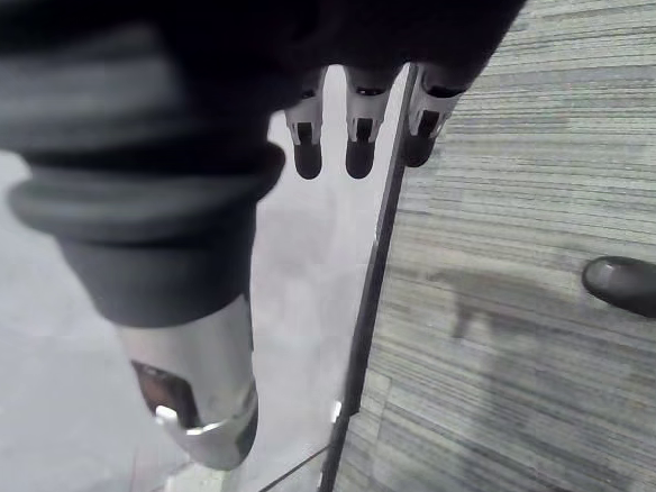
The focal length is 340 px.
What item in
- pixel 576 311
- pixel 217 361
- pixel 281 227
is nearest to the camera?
pixel 217 361

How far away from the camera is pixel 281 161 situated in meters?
0.062

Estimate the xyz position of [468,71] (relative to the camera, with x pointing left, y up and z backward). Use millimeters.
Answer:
(-38, 47, -94)

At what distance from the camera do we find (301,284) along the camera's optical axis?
499mm

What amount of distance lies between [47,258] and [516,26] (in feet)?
2.512

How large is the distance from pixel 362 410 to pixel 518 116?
2.033 feet

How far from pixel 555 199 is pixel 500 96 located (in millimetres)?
209

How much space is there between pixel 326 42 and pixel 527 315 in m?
0.612

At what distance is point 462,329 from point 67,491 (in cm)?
57.4

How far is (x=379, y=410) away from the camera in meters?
0.672

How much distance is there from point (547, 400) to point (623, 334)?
143 millimetres

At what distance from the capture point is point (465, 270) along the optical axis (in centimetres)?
61.7

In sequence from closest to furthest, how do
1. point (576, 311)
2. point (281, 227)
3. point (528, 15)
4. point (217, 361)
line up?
1. point (217, 361)
2. point (281, 227)
3. point (576, 311)
4. point (528, 15)

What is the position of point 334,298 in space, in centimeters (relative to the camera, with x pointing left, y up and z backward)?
(-1.1, -9.0, -58.3)

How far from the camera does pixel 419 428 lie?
2.053 ft

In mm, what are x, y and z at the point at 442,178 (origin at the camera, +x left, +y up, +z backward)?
(-216, 129, -662)

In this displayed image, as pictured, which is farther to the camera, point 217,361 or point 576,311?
point 576,311

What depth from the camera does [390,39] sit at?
0.066 meters

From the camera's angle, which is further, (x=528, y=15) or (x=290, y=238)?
(x=528, y=15)

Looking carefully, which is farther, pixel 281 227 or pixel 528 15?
pixel 528 15

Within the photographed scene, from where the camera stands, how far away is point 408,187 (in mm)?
697

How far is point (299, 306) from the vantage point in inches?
19.76

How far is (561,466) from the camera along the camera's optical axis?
50.7 cm
